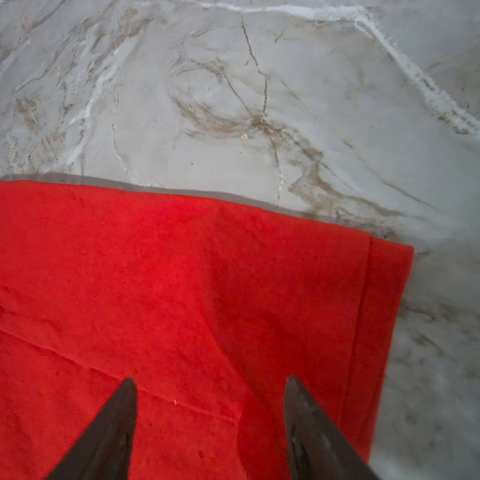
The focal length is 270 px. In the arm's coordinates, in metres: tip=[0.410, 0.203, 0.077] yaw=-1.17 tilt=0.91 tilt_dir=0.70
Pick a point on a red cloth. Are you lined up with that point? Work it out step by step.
Red cloth: pixel (123, 270)
Going straight down, the gripper lands at: (242, 379)
Offset right in the picture ≈ -0.082 m
Offset up in the picture ≈ 0.063 m
Picture right, in the arm's axes = (cos(yaw), sin(yaw)) = (cos(-1.17), sin(-1.17)) = (0.390, -0.921)
Picture up, in the arm's axes = (-sin(yaw), cos(yaw)) = (0.921, 0.390)
Move = offset right · picture right + offset up · picture up = -0.082 · (0.390, -0.921) + 0.063 · (0.921, 0.390) = (0.026, 0.100) m
New position = tip + move = (0.410, 0.203) + (0.026, 0.100) = (0.436, 0.303) m
Distance to move = √(0.026² + 0.100²) = 0.103 m
Lined up (within 0.02 m)? 0.103 ≥ 0.02, so no
